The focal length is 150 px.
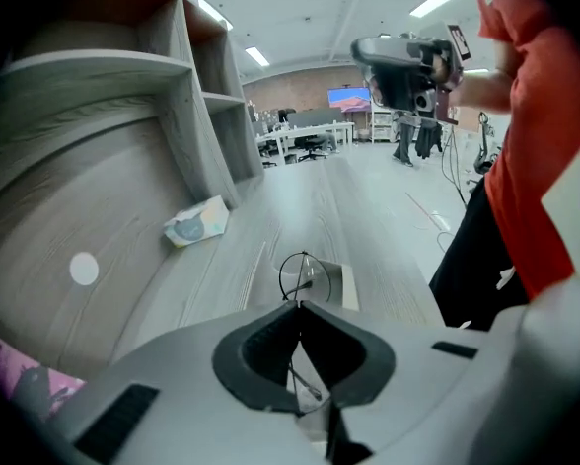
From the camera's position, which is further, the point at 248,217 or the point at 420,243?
the point at 420,243

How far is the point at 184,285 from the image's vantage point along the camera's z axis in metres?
0.207

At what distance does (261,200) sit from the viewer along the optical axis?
364 millimetres

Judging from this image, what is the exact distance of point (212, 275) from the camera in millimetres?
213

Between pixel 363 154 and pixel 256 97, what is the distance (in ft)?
9.965

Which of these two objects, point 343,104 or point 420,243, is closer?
point 420,243

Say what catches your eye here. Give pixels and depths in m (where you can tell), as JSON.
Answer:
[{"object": "thin black wire-rimmed glasses", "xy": [301, 287]}, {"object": "pale rectangular case", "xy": [348, 287], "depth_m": 0.140}]

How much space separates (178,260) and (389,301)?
0.353 meters

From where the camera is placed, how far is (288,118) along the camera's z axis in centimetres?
174.5

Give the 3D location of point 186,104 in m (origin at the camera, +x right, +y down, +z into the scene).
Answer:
(-0.214, -0.259, 0.211)

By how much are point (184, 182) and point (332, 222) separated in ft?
1.236

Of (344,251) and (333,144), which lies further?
(333,144)

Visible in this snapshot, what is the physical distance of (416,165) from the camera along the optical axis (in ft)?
5.952

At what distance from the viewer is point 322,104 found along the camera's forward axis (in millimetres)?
3079

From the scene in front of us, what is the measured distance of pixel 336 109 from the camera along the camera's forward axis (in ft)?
5.376

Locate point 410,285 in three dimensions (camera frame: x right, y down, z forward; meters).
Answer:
(0.137, 0.063, 0.137)

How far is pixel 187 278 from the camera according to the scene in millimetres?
217

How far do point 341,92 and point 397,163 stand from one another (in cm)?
252.0
